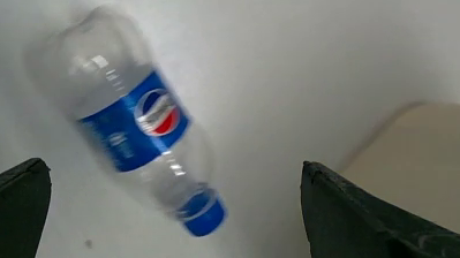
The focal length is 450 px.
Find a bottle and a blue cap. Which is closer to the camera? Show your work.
Bottle: at (99, 75), depth: about 25.3 cm
Blue cap: at (202, 213), depth: about 29.5 cm
Compare the depths: 25.3 < 29.5
Closer: bottle
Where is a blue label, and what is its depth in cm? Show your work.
Pixel: (145, 121)
Edge pixels: (104, 148), (176, 100)
Size in the image = sqrt((176 - 104)^2 + (148 - 100)^2) = 87 px
Physical size: about 5.1 cm
Distance = focal length * physical size / size in the image = 450 * 5.1 / 87 = 26.4 cm
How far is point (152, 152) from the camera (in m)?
0.262
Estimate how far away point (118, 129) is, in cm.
25.6
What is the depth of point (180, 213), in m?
0.299
